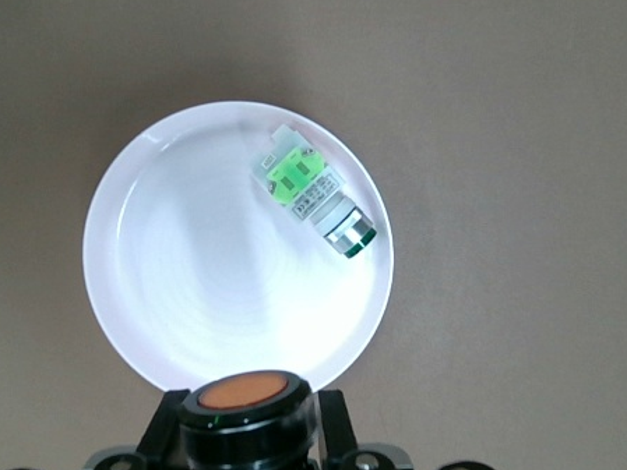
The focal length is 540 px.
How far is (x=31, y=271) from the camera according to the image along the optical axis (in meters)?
0.34

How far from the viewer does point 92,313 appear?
1.113ft

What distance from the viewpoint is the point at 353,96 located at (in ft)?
1.06

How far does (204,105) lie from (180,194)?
0.187ft

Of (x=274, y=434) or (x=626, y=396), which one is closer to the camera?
(x=274, y=434)

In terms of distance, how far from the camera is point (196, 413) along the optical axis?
127 mm

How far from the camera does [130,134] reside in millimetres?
326

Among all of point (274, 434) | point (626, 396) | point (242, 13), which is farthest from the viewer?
point (626, 396)

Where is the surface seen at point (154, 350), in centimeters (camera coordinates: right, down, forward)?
(-9.9, 7.2, 33.4)

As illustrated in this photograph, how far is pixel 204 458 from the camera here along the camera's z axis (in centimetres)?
12.3

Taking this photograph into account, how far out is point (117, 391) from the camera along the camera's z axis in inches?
13.58

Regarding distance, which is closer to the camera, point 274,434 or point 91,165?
point 274,434

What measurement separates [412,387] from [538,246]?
4.56 inches

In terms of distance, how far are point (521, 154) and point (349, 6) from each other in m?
0.14

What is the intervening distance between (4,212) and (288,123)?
0.622 feet

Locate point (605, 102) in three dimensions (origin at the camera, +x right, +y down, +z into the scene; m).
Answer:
(0.172, -0.078, 0.322)

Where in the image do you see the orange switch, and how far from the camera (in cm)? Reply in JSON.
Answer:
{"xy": [243, 398], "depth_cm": 13.2}

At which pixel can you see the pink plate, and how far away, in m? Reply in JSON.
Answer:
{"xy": [187, 261], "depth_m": 0.332}

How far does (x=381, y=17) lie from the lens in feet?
1.04
